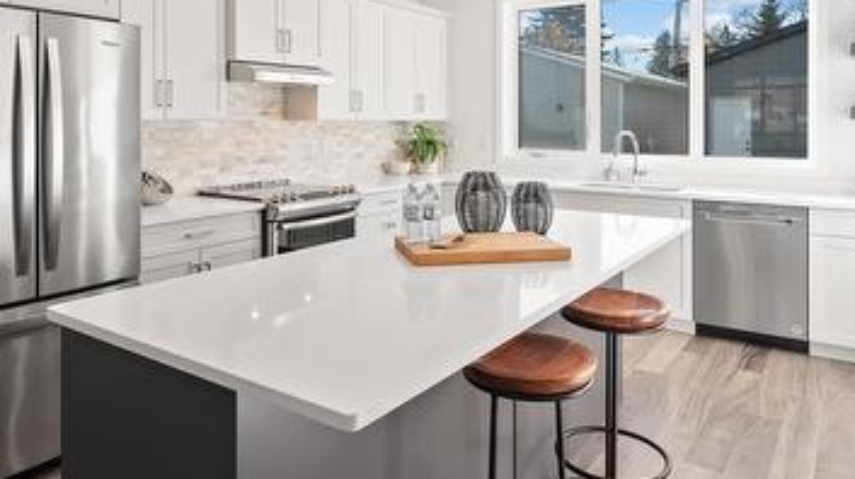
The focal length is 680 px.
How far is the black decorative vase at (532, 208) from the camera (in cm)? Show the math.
Endpoints: (536, 180), (536, 234)
Real size: about 19.9 cm
Size in the image = 234 - 180 = 54 px
Distance from the camera = focal length * real size / size in the image = 680 * 19.9 / 54 = 250.6 cm
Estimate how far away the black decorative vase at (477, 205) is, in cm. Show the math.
Endpoints: (481, 170), (481, 232)
Real size: about 22.6 cm
Size in the image = 232 - 170 = 62 px
Distance from the camera = focal length * real size / size in the image = 680 * 22.6 / 62 = 247.9 cm
